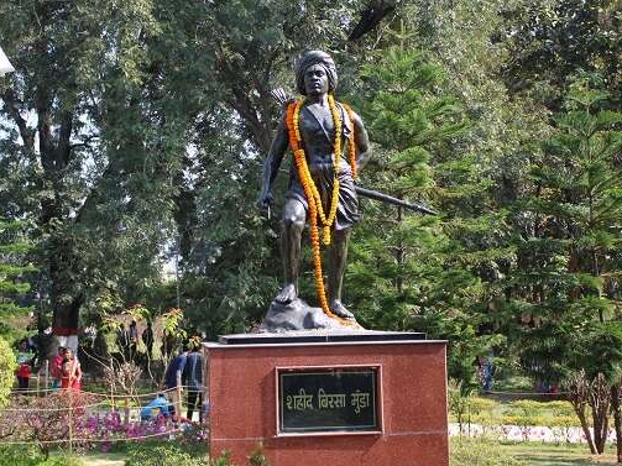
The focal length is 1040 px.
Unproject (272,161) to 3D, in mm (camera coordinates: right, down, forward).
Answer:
(-322, -602, 8742)

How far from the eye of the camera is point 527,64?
26.0 m

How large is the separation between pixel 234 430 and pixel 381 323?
25.1 feet

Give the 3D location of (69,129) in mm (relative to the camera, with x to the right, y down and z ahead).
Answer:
(-5088, -2192, 21873)

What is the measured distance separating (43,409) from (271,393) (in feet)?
18.8

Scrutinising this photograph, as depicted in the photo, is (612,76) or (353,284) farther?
(612,76)

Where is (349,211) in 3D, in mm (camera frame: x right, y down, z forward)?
(317, -174, 8637)

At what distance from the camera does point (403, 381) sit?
7.56 m

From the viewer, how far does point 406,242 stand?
48.1 feet

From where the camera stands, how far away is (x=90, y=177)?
66.6 ft

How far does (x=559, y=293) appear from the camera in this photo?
46.6 ft

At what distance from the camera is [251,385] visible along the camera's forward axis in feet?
24.2

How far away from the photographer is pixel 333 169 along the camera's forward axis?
852 cm

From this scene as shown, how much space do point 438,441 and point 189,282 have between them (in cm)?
1233

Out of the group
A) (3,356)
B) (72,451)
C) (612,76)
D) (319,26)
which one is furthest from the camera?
(612,76)

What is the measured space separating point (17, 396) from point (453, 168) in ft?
23.1

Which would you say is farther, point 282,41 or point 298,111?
point 282,41

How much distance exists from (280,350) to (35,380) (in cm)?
1692

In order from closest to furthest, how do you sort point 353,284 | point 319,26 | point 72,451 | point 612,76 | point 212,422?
point 212,422, point 72,451, point 353,284, point 319,26, point 612,76

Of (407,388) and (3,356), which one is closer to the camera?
(407,388)

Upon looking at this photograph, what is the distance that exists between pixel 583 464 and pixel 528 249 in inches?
132

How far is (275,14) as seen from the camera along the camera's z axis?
667 inches

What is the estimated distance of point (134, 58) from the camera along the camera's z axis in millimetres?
16697
